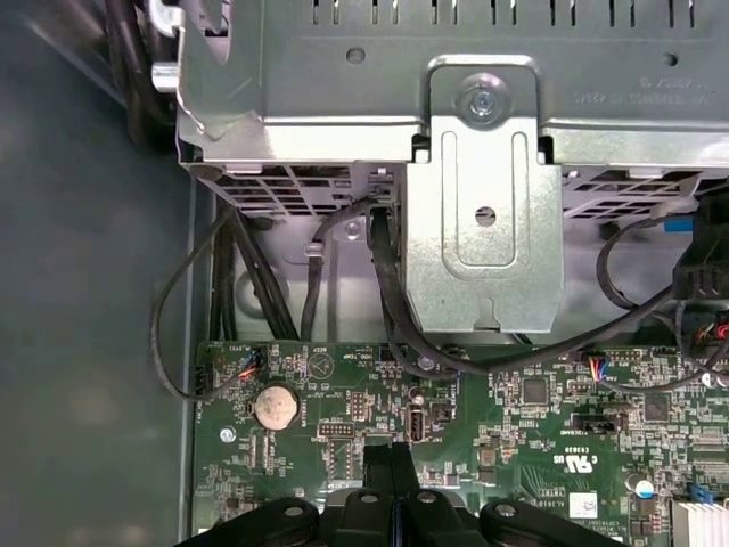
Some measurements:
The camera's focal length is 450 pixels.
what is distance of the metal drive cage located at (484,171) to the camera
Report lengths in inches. 5.5 inches
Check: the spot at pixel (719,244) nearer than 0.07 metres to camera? nope
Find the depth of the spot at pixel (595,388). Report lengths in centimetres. 21.5 centimetres
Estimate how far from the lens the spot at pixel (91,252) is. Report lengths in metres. 0.141 metres
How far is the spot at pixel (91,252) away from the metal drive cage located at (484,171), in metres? 0.126 metres
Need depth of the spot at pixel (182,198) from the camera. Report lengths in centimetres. 20.6 centimetres
